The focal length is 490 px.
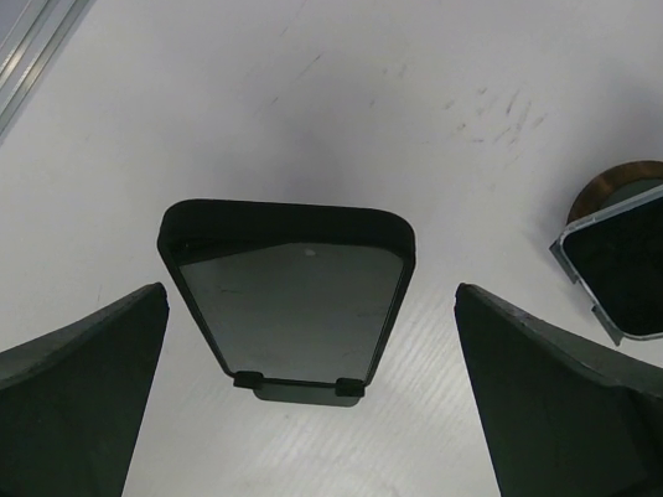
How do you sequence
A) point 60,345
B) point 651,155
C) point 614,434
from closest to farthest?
point 614,434
point 60,345
point 651,155

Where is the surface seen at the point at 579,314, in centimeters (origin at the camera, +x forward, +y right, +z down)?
(31.1, 15.6, 4.1)

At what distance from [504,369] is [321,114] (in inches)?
9.24

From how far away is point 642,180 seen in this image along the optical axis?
29.7 centimetres

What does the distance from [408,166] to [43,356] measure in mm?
256

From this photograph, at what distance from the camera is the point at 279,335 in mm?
199

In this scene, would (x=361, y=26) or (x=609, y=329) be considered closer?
(x=609, y=329)

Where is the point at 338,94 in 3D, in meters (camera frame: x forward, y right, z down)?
(0.312, 0.005, -0.099)

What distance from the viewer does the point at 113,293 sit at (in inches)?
12.63

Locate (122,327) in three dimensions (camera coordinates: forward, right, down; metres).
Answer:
(0.114, -0.050, 0.019)

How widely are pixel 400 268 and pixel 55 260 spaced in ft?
0.898

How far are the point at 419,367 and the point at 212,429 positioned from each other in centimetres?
14.3

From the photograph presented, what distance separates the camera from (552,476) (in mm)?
92

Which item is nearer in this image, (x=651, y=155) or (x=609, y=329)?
(x=609, y=329)

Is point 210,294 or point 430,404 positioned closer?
point 210,294

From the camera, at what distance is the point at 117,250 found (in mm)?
320

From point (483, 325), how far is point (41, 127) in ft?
1.054

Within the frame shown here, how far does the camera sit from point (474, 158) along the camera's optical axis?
0.310m

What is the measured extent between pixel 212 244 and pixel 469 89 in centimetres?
23.2

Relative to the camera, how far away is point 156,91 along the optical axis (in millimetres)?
316

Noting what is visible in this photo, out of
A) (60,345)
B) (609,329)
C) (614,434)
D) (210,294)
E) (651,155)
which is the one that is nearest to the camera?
(614,434)

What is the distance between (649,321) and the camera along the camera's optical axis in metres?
0.266

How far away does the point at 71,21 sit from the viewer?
33.0cm
